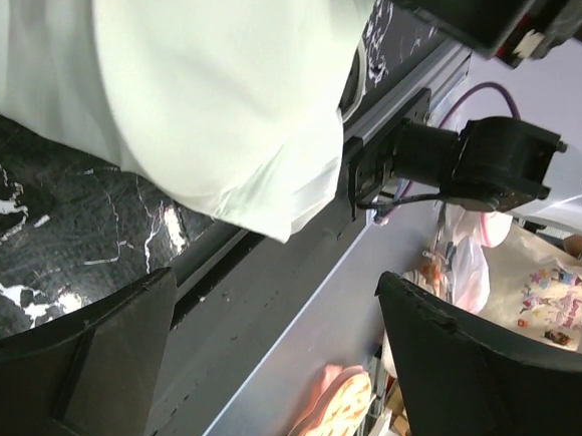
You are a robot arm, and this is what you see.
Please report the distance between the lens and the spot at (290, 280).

about 0.343 m

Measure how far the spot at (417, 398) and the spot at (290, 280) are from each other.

about 0.239 m

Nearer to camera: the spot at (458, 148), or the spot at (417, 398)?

the spot at (417, 398)

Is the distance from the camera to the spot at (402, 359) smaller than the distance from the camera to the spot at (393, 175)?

yep

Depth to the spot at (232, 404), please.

about 0.325 m

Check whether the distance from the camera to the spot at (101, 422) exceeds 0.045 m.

yep

